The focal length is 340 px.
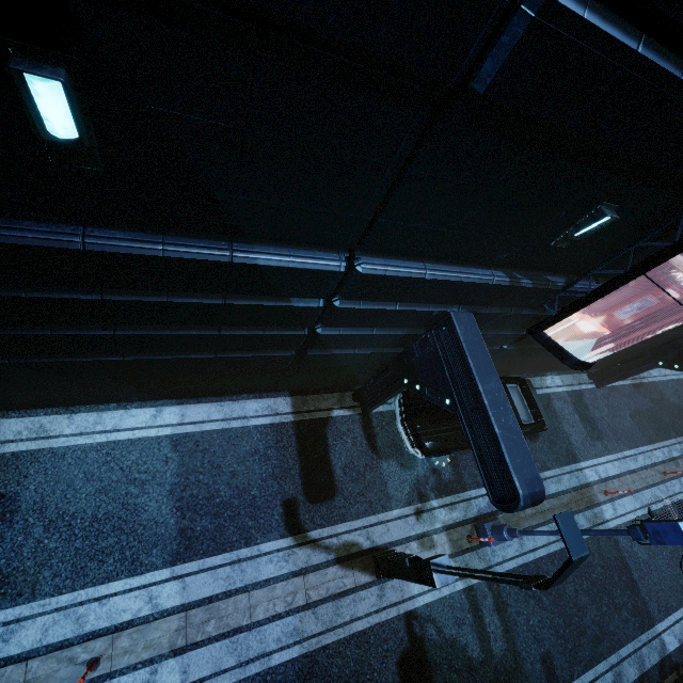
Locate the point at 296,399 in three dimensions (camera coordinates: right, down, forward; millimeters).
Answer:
(-1323, 1696, 9961)

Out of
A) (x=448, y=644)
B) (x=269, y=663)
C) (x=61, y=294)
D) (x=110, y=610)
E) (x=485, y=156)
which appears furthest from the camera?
(x=448, y=644)

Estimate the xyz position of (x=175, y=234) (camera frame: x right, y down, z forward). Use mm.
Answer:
(-1953, -1262, 4020)

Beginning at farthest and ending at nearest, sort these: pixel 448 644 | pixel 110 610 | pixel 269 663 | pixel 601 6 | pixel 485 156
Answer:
1. pixel 448 644
2. pixel 269 663
3. pixel 110 610
4. pixel 485 156
5. pixel 601 6

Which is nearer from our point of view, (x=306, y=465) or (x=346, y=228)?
(x=346, y=228)

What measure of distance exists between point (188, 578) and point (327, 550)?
3137 mm

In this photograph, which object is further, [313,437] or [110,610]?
[313,437]

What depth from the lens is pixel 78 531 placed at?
6926 millimetres

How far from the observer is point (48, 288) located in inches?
163

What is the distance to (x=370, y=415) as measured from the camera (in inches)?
418

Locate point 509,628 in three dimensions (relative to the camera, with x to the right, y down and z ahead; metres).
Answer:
(4.54, 7.74, 9.22)

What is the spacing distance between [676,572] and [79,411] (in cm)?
1979

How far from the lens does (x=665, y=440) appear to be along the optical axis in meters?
15.7

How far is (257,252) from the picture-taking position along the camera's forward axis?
435 centimetres

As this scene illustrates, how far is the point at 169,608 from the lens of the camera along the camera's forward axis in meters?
6.93

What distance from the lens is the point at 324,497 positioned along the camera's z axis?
9.00m

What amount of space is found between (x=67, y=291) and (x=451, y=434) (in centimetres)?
894

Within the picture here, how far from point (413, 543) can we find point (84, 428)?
28.5ft

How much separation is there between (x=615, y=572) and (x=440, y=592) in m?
6.97

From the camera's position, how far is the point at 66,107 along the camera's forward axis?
2559mm

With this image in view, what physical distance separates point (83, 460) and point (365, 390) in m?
6.89

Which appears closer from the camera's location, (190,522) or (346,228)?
(346,228)

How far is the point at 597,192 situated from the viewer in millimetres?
4777
